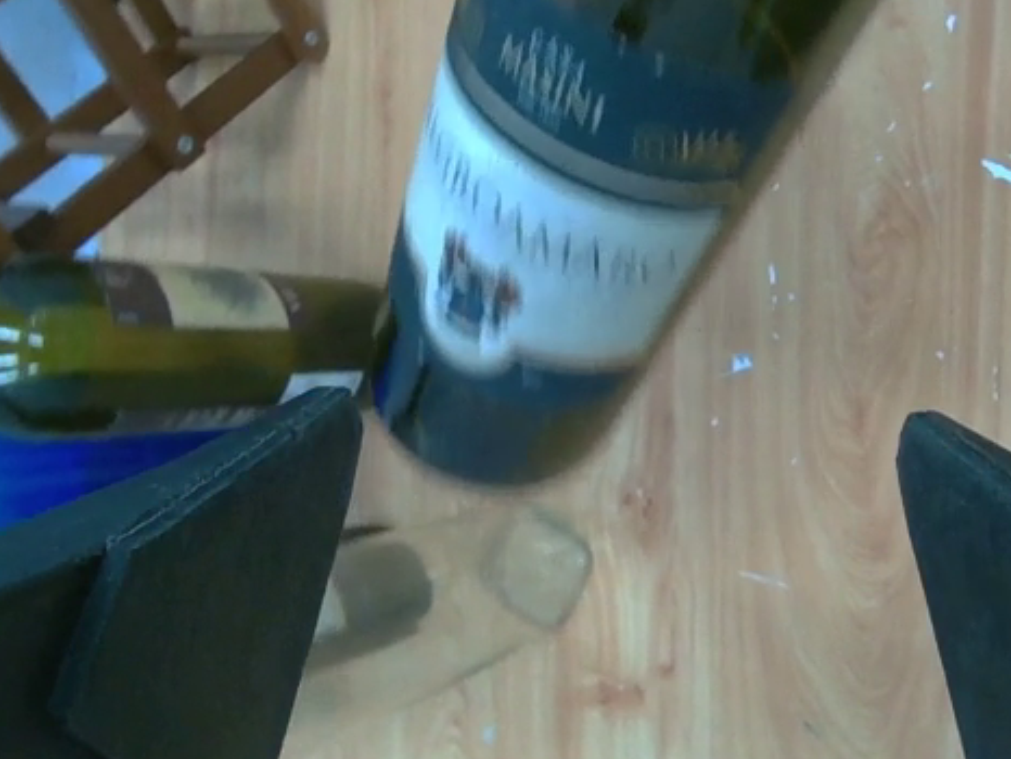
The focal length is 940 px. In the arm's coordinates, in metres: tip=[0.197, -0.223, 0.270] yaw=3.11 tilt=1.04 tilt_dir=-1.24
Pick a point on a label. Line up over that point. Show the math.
Label: at (554, 261)
Going straight down, the gripper lands at: (966, 392)
Error right in the picture ~ -0.036 m
Error up in the picture ~ 0.030 m
Picture right, in the arm's axes = (cos(yaw), sin(yaw)) = (cos(3.11), sin(3.11)) = (-1.000, 0.032)
Picture up, in the arm's axes = (-sin(yaw), cos(yaw)) = (-0.032, -1.000)
Move = error right * picture right + error up * picture up = -0.036 * (-1.000, 0.032) + 0.030 * (-0.032, -1.000) = (0.035, -0.031) m
Target = tip + move = (0.197, -0.223) + (0.035, -0.031) = (0.232, -0.254) m
Length of the move = sqrt(0.035**2 + (-0.031)**2) = 0.047 m
Lined up before moving (within 0.02 m)? 0.047 >= 0.02, so no
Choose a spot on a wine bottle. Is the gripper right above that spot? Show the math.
Wine bottle: at (74, 348)
Going straight down, the gripper lands at: (966, 392)
Error right in the picture ~ -0.282 m
Error up in the picture ~ 0.010 m
Picture right, in the arm's axes = (cos(yaw), sin(yaw)) = (cos(3.11), sin(3.11)) = (-1.000, 0.032)
Picture up, in the arm's axes = (-sin(yaw), cos(yaw)) = (-0.032, -1.000)
Move = error right * picture right + error up * picture up = -0.282 * (-1.000, 0.032) + 0.010 * (-0.032, -1.000) = (0.282, -0.019) m
Target = tip + move = (0.197, -0.223) + (0.282, -0.019) = (0.479, -0.242) m
Length of the move = sqrt(0.282**2 + (-0.019)**2) = 0.283 m
Lined up (within 0.02 m)? 0.283 >= 0.02, so no
